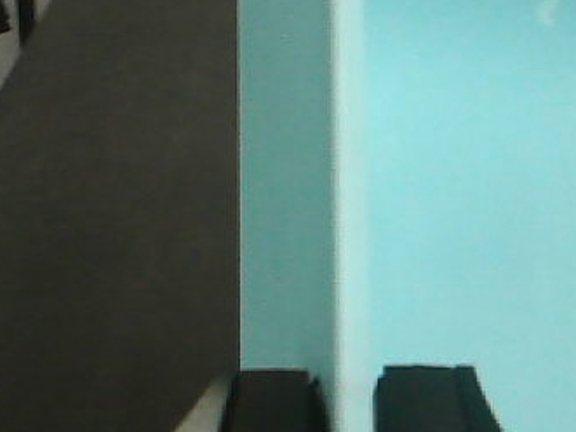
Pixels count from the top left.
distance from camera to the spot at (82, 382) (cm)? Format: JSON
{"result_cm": 52.2}

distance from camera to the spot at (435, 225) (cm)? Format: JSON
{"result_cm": 22.9}

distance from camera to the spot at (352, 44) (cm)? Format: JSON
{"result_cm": 11.6}

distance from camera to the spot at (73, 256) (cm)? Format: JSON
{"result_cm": 59.3}

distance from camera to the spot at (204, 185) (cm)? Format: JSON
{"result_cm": 67.5}

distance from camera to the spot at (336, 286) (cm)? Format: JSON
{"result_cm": 11.0}

